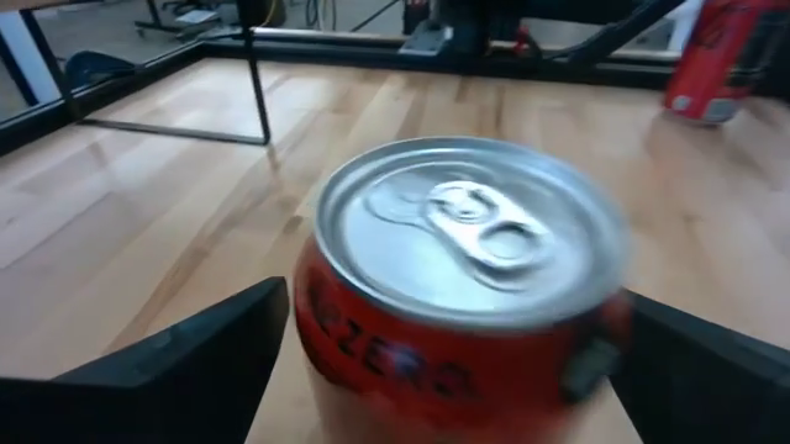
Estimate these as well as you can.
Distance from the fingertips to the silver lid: 0.05 m.
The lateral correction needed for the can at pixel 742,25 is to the right.
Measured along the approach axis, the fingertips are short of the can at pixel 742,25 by 0.28 m.
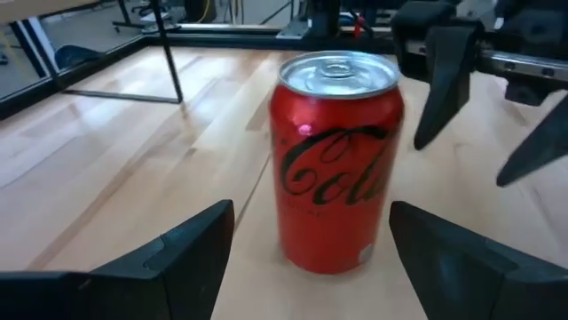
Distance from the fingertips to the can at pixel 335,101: 0.05 m.
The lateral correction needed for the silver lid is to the right.
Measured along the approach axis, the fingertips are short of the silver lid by 0.04 m.
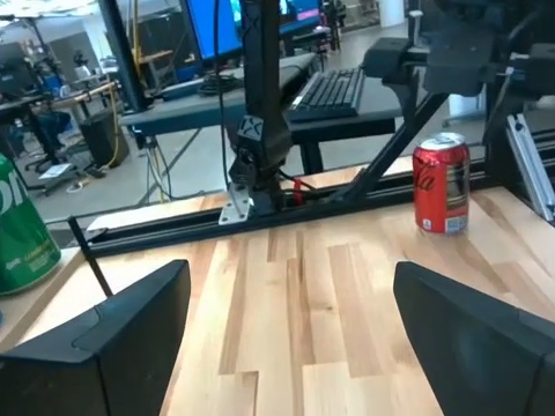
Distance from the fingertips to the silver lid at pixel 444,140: 0.42 m.
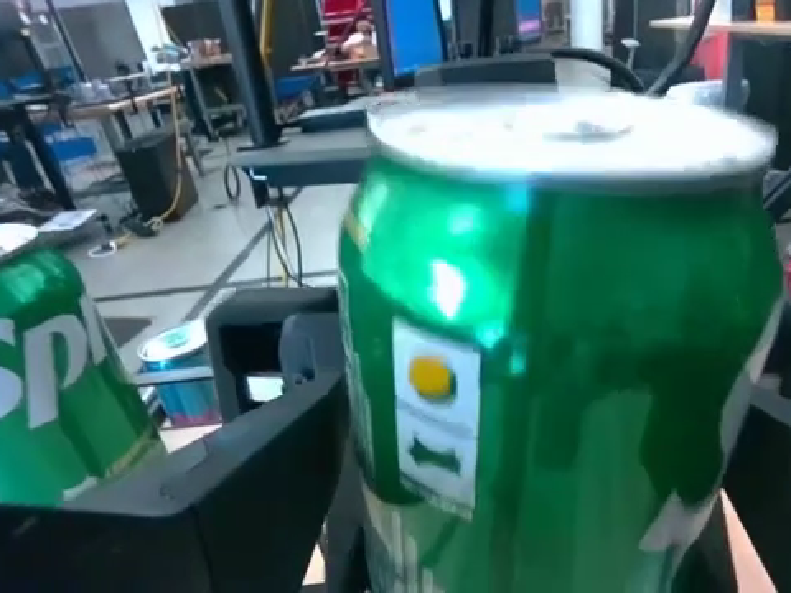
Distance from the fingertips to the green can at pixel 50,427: 0.18 m.
